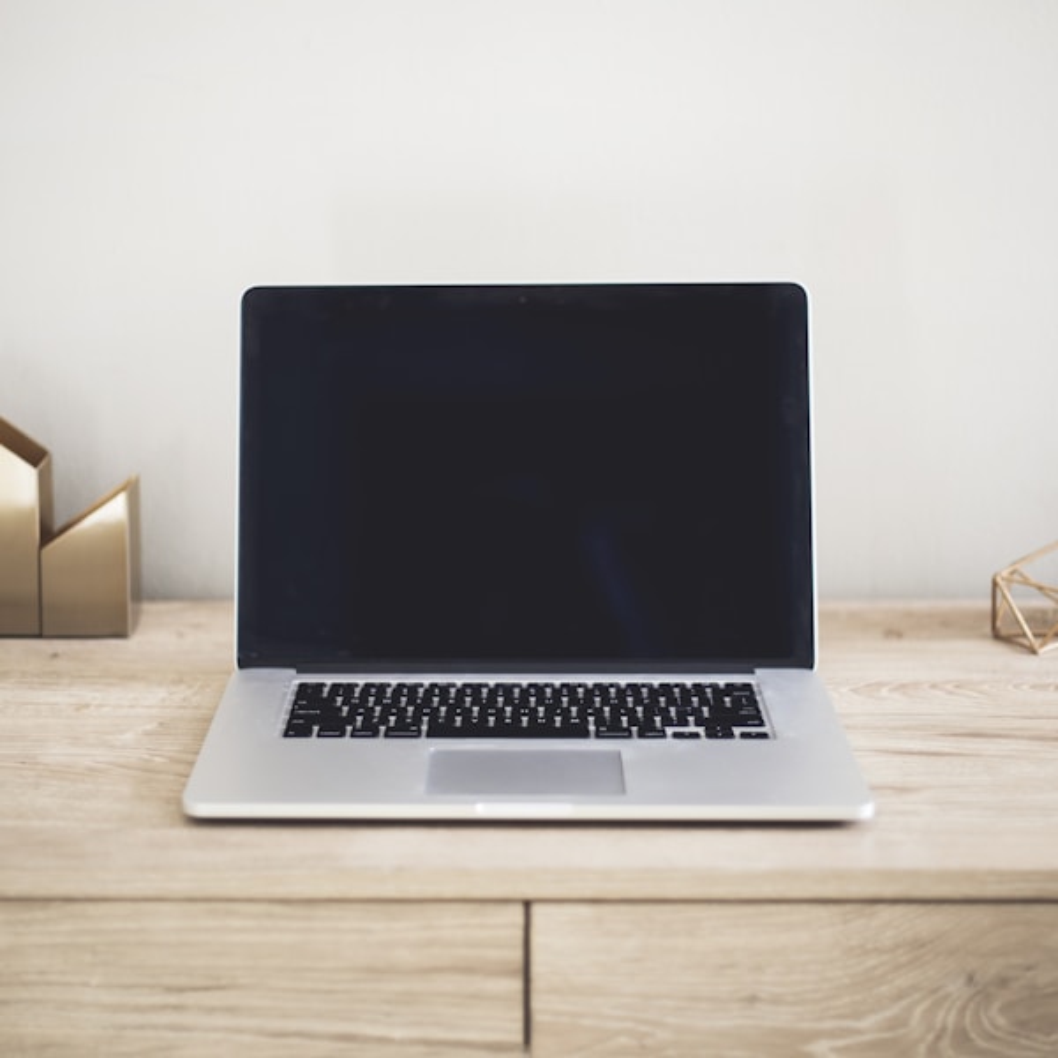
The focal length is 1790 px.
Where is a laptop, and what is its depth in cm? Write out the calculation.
Pixel: (528, 558)
Edges: (242, 552), (813, 573)
Size in the image = sqrt((813 - 242)**2 + (573 - 552)**2) = 571 px
True size ~ 35.1 cm
Distance = focal length * true size / size in the image = 1790 * 35.1 / 571 = 110.0 cm
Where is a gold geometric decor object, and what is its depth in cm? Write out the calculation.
Pixel: (94, 568)
Edges: (71, 633), (129, 478)
Size in the image = sqrt((129 - 71)**2 + (633 - 478)**2) = 165 px
True size ~ 10.9 cm
Distance = focal length * true size / size in the image = 1790 * 10.9 / 165 = 118.2 cm
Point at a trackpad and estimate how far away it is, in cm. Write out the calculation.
Pixel: (526, 773)
Edges: (427, 773), (623, 773)
Size in the image = 623 - 427 = 196 px
True size ~ 10.7 cm
Distance = focal length * true size / size in the image = 1790 * 10.7 / 196 = 97.7 cm
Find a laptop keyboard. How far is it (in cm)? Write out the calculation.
Pixel: (526, 713)
Edges: (290, 709), (762, 713)
Size in the image = sqrt((762 - 290)**2 + (713 - 709)**2) = 472 px
True size ~ 27.5 cm
Distance = focal length * true size / size in the image = 1790 * 27.5 / 472 = 104.3 cm
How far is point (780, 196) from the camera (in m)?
1.211
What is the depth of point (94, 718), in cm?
105.8
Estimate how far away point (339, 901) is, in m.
0.908
